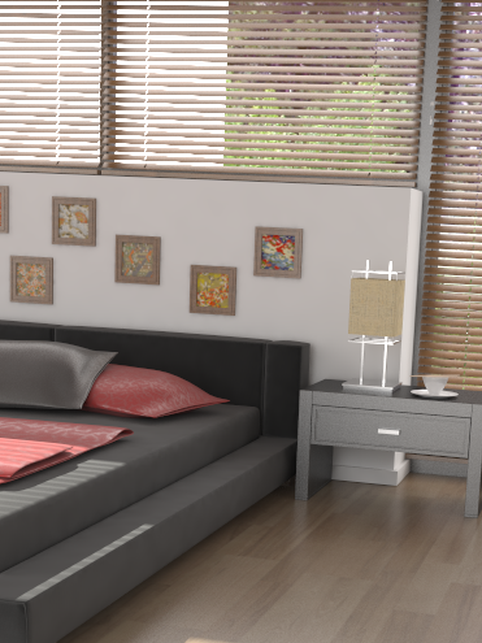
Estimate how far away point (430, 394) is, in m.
4.348
